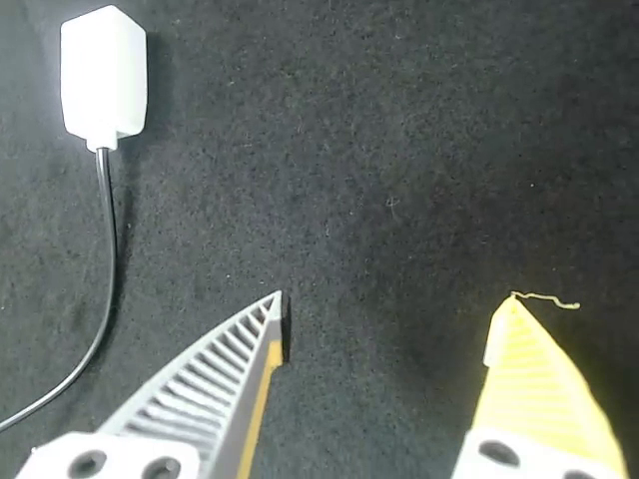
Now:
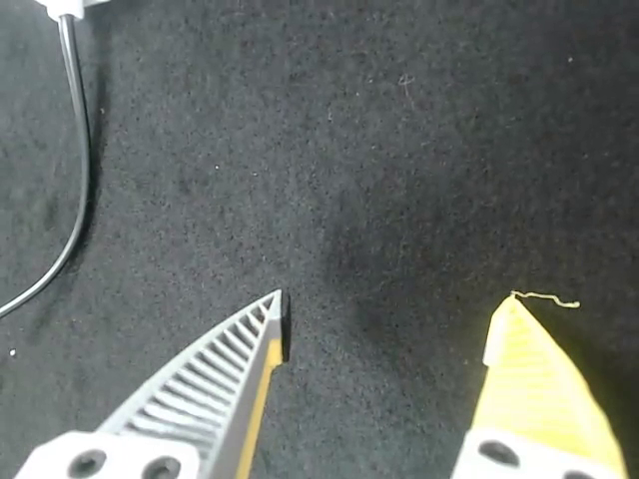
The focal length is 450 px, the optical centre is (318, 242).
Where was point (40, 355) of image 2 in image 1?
hidden
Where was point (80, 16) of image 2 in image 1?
[114, 147]
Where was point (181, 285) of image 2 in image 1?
hidden
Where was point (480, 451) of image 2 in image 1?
on the gripper
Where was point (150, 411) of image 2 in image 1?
on the gripper
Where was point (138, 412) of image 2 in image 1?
on the gripper
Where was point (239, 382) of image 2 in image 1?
on the gripper
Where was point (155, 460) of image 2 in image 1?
on the gripper
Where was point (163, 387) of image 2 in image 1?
on the gripper
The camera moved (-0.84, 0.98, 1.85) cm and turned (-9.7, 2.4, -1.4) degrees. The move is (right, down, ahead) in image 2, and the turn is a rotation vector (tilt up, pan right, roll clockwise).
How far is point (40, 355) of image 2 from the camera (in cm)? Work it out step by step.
Match in image 1: hidden, so can't triangulate
Estimated depth ≈ 22.2 cm
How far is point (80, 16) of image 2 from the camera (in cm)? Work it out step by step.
Match in image 1: (114, 147)
Lens distortion: small
With the camera's turn undone = (114, 147) rotated by (9.7, -2.4, 1.4) degrees = (82, 55)
Shift in y = 55 - 16 = 39 px
Pixels from centre = 55 - 242 = -187 px
Depth = (focal length · move down - pixels from centre · move ahead) / shift = (450 · 0.98 - (-187) · 1.85) / 39 = (441 - (-345.95)) / 39 = 786.95 / 39 = 20.2 cm
